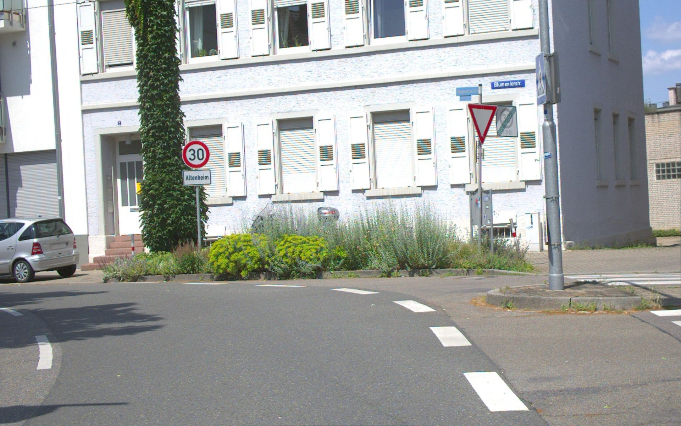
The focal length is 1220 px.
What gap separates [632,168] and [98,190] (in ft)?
49.6

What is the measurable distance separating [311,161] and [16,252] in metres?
7.60

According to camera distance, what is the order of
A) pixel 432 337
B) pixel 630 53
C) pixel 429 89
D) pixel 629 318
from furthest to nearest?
pixel 630 53 > pixel 429 89 > pixel 629 318 > pixel 432 337

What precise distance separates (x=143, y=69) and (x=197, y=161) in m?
8.07

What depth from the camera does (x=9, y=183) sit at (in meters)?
34.5

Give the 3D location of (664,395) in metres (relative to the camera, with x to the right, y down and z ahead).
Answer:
(2.20, 1.25, 8.18)

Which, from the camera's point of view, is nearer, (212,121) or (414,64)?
(414,64)

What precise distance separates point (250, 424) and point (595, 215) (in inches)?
936

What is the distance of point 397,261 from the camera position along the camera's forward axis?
22.1 metres

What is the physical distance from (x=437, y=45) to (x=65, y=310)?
1490 cm

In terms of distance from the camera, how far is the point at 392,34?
1201 inches

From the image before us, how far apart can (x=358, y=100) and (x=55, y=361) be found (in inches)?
778

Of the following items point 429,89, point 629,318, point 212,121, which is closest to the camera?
point 629,318

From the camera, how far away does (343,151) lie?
99.2ft

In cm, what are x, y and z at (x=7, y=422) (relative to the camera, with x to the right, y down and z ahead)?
(-220, 141, 810)

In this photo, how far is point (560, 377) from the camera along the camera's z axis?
912cm

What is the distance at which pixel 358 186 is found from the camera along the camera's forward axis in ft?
99.1

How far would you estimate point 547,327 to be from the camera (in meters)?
12.2

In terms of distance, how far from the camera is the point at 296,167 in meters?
31.0

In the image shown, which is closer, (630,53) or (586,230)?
(586,230)

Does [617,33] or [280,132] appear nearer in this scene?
[280,132]

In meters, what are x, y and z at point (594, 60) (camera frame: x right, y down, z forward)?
(6.51, -3.73, 30.87)

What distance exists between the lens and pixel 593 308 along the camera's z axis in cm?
1318
